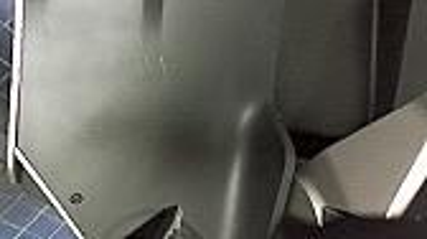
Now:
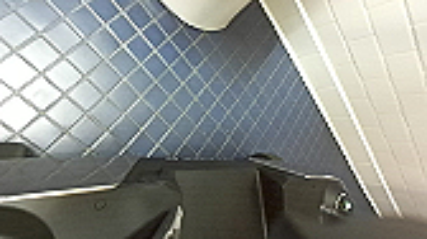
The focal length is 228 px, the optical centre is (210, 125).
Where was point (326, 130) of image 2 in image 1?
out of view
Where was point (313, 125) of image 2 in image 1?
out of view
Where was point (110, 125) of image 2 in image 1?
out of view
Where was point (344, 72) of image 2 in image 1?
out of view
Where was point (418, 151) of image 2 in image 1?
out of view
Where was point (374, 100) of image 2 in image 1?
out of view
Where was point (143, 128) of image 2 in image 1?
out of view
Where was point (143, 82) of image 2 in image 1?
out of view
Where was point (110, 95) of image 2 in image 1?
out of view
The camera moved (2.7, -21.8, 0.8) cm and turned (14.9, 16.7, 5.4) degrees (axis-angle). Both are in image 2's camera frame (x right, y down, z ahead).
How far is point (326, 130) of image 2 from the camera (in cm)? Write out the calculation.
Match in image 1: out of view, so can't triangulate
Depth ~ 99.7 cm
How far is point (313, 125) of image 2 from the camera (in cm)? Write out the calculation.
Match in image 1: out of view, so can't triangulate
Depth ~ 93.8 cm
